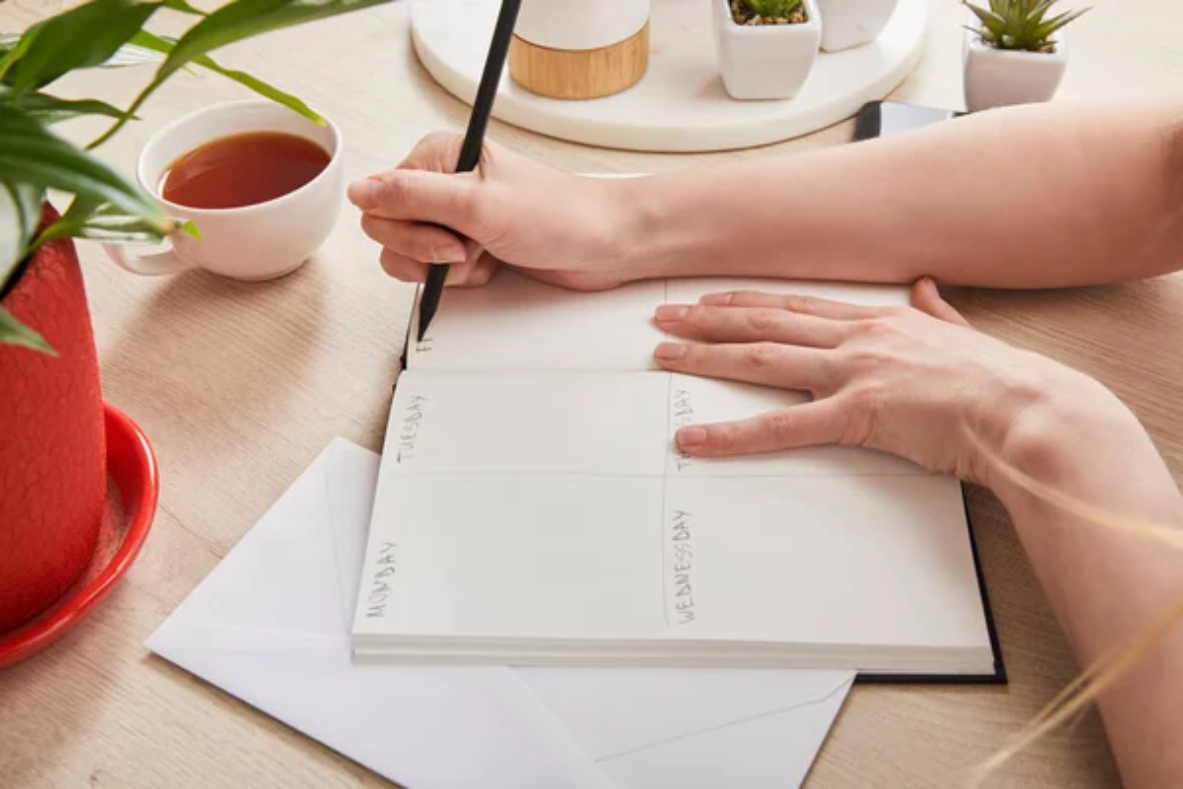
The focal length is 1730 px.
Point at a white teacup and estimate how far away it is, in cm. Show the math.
Pixel: (243, 225)
Opposite edges: (105, 245), (342, 166)
Size in the image = sqrt((342 - 105)**2 + (245 - 166)**2) = 250 px
Physical size ~ 10.9 cm
Distance = focal length * physical size / size in the image = 1730 * 10.9 / 250 = 75.4 cm
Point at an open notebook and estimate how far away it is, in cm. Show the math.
Pixel: (643, 521)
Opposite edges: (389, 444), (980, 592)
Size in the image = sqrt((980 - 389)**2 + (592 - 444)**2) = 609 px
Physical size ~ 23.6 cm
Distance = focal length * physical size / size in the image = 1730 * 23.6 / 609 = 67.0 cm
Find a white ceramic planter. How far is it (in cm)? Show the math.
Pixel: (1010, 73)
Opposite edges: (965, 77), (1067, 64)
Size in the image = sqrt((1067 - 965)**2 + (77 - 64)**2) = 103 px
Physical size ~ 5.0 cm
Distance = focal length * physical size / size in the image = 1730 * 5.0 / 103 = 84.0 cm
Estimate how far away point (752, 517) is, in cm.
67.3
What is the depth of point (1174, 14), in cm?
93.6
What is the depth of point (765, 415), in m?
0.694
